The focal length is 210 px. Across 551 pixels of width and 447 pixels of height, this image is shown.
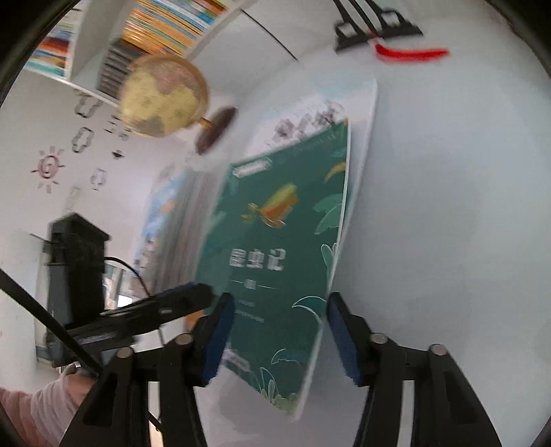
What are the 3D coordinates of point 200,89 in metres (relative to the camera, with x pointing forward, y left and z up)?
(0.304, 0.147, 0.291)

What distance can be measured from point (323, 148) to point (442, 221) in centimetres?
10.9

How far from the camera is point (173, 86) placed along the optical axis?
0.855 ft

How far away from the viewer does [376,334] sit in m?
0.077

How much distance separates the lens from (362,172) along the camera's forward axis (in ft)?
0.486

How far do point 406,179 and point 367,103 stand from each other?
9.1 cm

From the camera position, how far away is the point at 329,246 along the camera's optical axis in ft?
0.433

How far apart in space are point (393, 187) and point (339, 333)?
0.337 feet

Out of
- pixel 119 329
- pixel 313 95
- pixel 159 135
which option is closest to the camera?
pixel 119 329

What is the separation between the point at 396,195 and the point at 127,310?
0.191 metres

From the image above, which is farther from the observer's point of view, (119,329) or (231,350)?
(231,350)

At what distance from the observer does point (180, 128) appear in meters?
0.359

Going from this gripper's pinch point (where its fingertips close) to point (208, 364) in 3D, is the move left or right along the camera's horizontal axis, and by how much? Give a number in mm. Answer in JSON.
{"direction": "left", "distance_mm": 28}

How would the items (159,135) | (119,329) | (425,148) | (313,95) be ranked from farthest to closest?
(159,135) → (313,95) → (425,148) → (119,329)

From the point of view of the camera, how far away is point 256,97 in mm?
352

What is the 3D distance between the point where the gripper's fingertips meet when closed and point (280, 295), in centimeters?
1.7

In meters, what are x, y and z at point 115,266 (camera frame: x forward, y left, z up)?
(1.350, 1.330, -0.193)

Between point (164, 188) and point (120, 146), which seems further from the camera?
point (120, 146)

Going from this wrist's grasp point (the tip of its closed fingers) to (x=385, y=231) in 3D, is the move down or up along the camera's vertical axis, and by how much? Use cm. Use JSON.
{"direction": "up", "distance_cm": 4.4}

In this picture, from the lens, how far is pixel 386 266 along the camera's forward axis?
4.67 inches

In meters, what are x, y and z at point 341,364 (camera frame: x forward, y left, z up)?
(0.115, -0.040, -0.077)

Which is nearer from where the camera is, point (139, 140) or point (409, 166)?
point (409, 166)

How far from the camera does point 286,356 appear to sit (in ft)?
0.415

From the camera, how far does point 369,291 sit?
121mm

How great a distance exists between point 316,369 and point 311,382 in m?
0.011

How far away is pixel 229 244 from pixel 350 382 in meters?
0.160

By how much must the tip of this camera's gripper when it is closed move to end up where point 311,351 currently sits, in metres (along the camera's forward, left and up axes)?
(-0.012, -0.019, -0.030)
